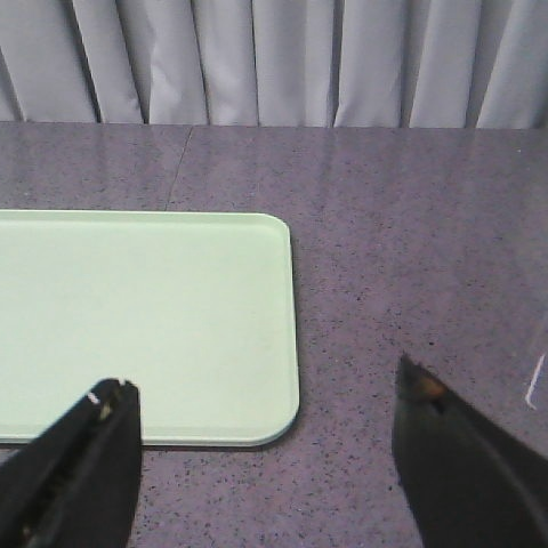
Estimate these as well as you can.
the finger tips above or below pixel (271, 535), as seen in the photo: above
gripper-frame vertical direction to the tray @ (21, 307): down
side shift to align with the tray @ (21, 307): 7.6 inches left
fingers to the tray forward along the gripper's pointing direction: 12.4 inches
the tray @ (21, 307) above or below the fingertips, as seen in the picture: above
